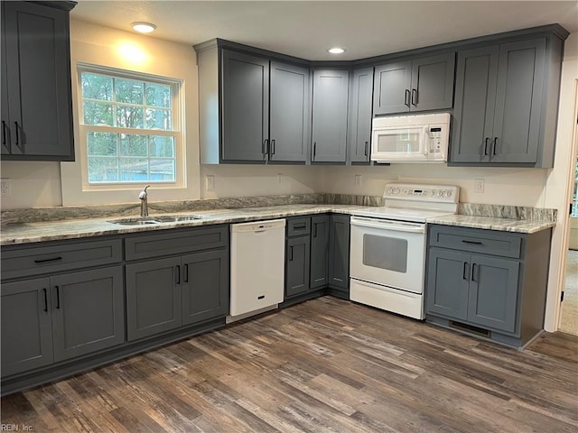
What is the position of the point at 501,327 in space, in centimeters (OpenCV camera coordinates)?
(157, 82, 316)

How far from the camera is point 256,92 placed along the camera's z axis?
3.87 meters

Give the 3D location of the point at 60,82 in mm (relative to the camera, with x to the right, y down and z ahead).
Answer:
(-1441, -847, 2695)

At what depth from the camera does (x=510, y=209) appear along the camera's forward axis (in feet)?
11.8

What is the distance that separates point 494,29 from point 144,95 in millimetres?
2797

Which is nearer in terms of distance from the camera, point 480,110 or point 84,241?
point 84,241

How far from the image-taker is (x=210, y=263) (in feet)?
10.8

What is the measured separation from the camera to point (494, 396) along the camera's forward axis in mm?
2486

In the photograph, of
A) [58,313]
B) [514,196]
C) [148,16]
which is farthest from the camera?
[514,196]

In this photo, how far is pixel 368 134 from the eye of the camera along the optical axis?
4211mm

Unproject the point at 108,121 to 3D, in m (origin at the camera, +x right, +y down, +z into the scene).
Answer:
(-1.41, -0.75, 3.35)

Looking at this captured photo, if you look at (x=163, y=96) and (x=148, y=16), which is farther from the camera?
(x=163, y=96)

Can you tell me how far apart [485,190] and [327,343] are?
1934 mm

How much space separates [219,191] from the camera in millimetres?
4031

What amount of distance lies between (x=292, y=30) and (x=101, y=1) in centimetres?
134

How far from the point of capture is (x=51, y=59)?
8.66ft

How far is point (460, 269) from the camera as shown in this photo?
132 inches

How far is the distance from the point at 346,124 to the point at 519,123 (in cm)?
161

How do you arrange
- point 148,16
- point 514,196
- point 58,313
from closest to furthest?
point 58,313 → point 148,16 → point 514,196

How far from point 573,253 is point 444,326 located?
3.91 meters

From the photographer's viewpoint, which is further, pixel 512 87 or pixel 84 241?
pixel 512 87

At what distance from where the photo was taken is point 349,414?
2.28 m

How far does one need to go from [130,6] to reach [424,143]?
2518 millimetres
